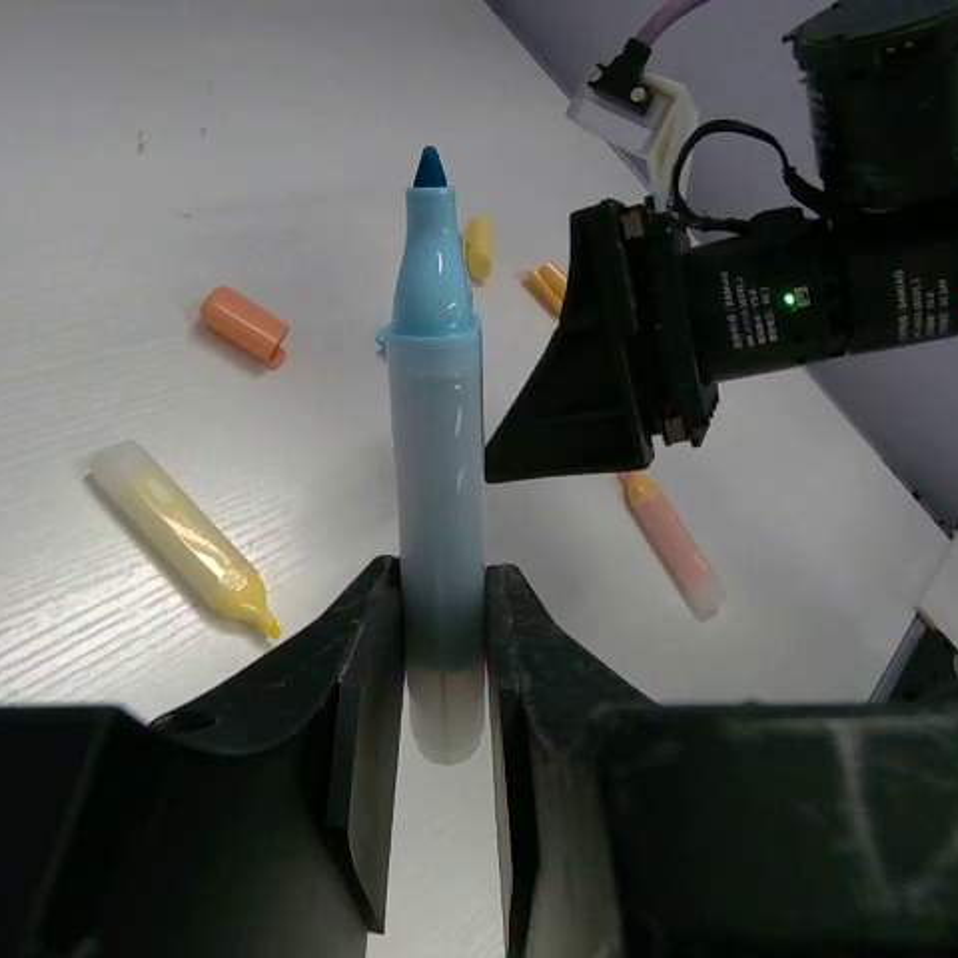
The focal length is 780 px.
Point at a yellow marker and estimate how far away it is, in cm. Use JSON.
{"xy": [126, 474], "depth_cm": 31.2}
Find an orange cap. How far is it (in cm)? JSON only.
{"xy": [228, 314], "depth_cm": 37.4}
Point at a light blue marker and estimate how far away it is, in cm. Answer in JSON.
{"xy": [434, 334], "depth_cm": 11.1}
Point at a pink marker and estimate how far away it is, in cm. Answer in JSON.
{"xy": [651, 507], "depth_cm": 46.8}
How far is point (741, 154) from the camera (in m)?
0.714
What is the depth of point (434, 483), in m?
0.118
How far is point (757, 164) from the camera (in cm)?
70.8
